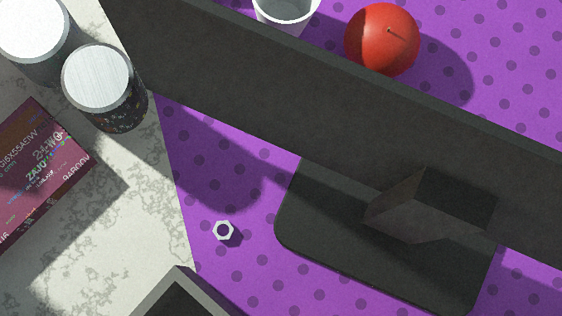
Q: Range to the monitor at 379,148?
A: ~60.7 cm
Q: How far into the scene is the nut at 220,223, counting from the camera?
A: ~84.7 cm
Q: Judging by depth only, is the spot at pixel 419,102 nearer to the viewer than the box at 9,181? Return a boolean.
A: true
Q: Quick one: depth of the can at 104,88?
A: ~74.8 cm
Q: Estimate how far from the lens the spot at pixel 147,107 is.
A: ~86.6 cm
Q: Could you estimate how far the spot at pixel 77,51 is from the camera?
A: ~75.1 cm
Q: What's the camera depth reading for the spot at pixel 123,17?
A: ~55.1 cm
Q: 100 cm — is the spot at pixel 269,34 closer than that to the camera? Return a boolean.
A: true
